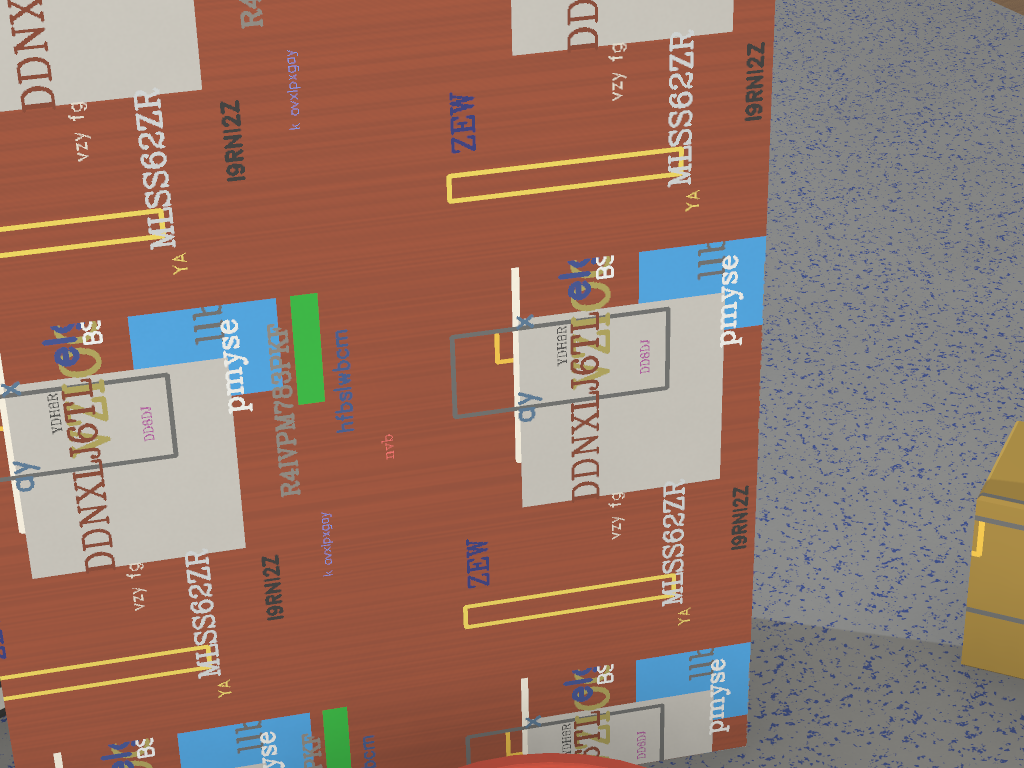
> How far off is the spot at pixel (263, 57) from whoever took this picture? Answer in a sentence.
The spot at pixel (263, 57) is at a depth of 41.6 cm.
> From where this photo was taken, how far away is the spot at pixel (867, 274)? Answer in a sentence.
Looking through the camera, the spot at pixel (867, 274) is about 71.7 cm away.
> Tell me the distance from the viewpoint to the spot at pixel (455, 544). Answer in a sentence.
As far as I can tell, the spot at pixel (455, 544) is 47.8 cm from the camera.
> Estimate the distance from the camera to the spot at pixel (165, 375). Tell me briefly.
The spot at pixel (165, 375) sits 44.3 cm from the camera.
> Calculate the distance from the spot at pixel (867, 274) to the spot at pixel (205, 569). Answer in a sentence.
A straight line from the spot at pixel (867, 274) to the spot at pixel (205, 569) would be 31.0 cm long.
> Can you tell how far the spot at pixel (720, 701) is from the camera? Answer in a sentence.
Seen from the camera, the spot at pixel (720, 701) lies at a depth of 51.5 cm.
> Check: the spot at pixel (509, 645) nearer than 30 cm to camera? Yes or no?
No
